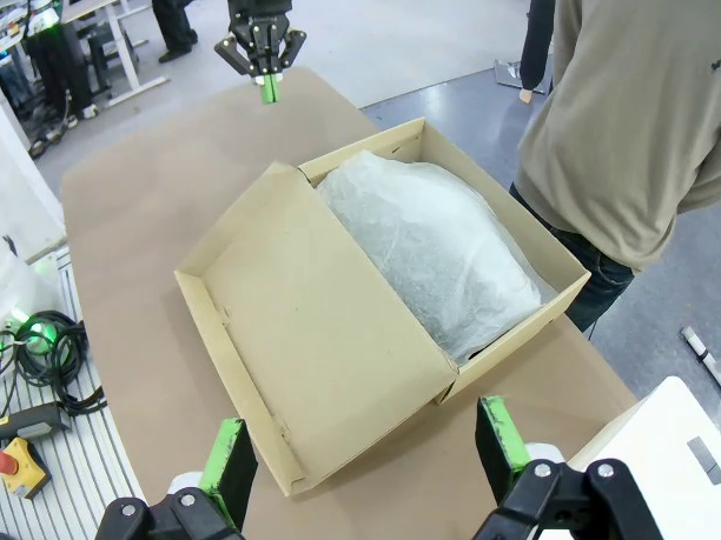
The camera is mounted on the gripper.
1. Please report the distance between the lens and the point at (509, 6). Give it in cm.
258.1 cm
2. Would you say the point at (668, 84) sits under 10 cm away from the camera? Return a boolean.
false
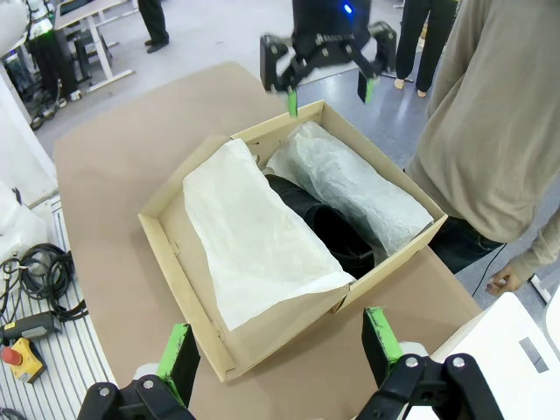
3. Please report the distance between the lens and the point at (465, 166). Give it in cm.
46.1 cm
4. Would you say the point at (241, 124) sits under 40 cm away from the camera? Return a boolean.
false
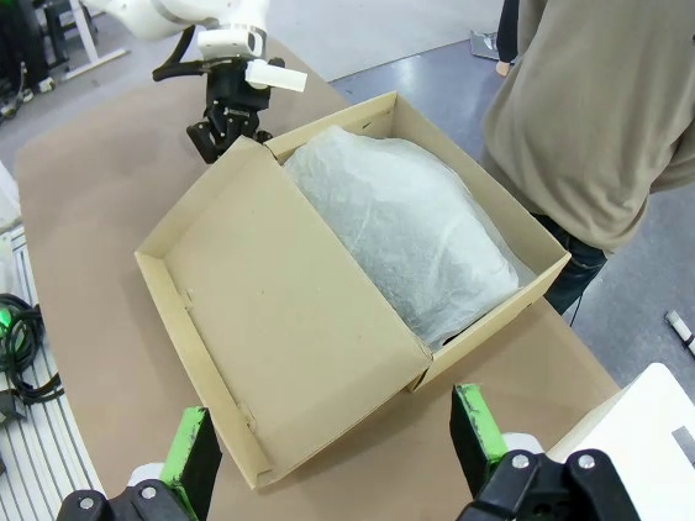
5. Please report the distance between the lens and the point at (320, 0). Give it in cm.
247.8 cm
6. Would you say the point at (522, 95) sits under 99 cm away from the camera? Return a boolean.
true
